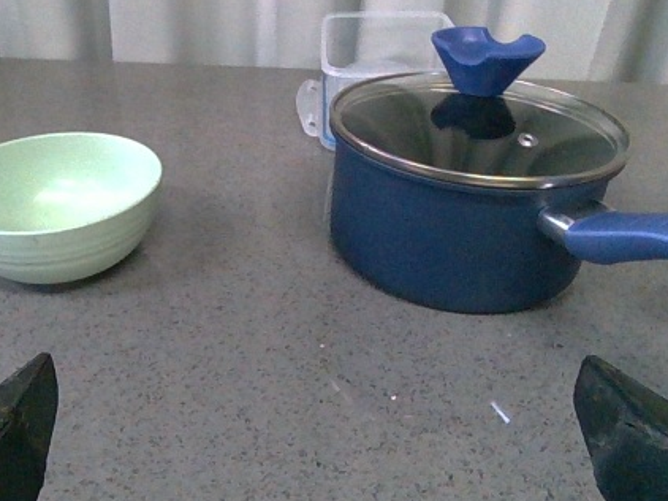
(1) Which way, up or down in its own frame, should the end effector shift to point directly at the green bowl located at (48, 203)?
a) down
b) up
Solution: a) down
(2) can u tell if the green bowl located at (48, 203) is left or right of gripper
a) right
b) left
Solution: b) left
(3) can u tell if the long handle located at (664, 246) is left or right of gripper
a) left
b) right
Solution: b) right
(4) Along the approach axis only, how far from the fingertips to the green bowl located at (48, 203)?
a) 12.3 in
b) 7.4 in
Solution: a) 12.3 in
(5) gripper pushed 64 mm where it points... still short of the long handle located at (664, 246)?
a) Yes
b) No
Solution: a) Yes
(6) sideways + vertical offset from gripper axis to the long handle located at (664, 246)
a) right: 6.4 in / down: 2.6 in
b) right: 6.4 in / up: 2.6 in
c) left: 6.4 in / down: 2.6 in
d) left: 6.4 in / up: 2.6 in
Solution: a) right: 6.4 in / down: 2.6 in
